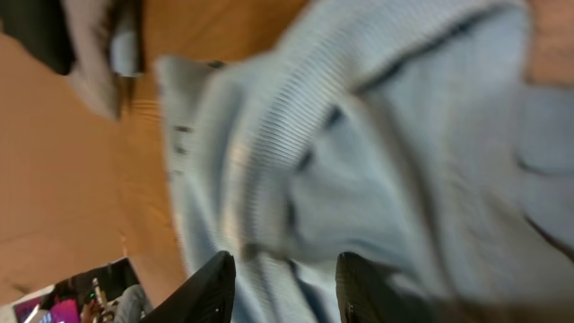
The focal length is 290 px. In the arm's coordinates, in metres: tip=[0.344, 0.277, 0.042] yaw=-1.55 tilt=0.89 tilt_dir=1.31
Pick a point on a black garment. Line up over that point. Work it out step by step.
Black garment: at (32, 17)
Spot straight below the gripper: (317, 251)
Gap right in the picture ≈ -0.416 m
Gap up in the picture ≈ 0.146 m
Picture right, in the arm's axes = (cos(yaw), sin(yaw)) = (cos(-1.55), sin(-1.55)) = (0.021, -1.000)
Picture up, in the arm's axes = (-sin(yaw), cos(yaw)) = (1.000, 0.021)
Move = gap right · picture right + gap up · picture up = -0.416 · (0.021, -1.000) + 0.146 · (1.000, 0.021) = (0.137, 0.419) m
Target = tip + move = (0.344, 0.277) + (0.137, 0.419) = (0.481, 0.696) m
Length of the move = √(0.137² + 0.419²) = 0.441 m
Already lined up (within 0.02 m)? 0.441 ≥ 0.02, so no
